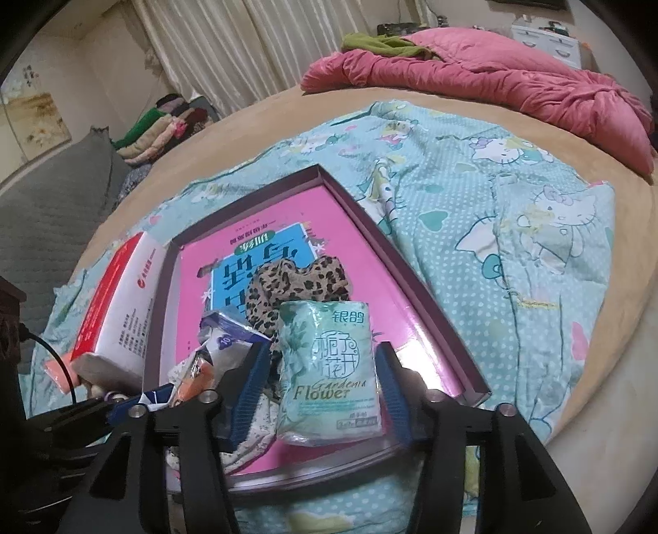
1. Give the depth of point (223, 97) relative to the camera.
197.3 centimetres.
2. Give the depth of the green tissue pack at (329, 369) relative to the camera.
11.7 centimetres.
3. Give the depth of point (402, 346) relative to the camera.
15.7 centimetres.
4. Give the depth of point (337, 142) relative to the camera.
40.7 centimetres.
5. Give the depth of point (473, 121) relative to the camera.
30.0 centimetres.
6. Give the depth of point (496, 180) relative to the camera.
21.3 centimetres.
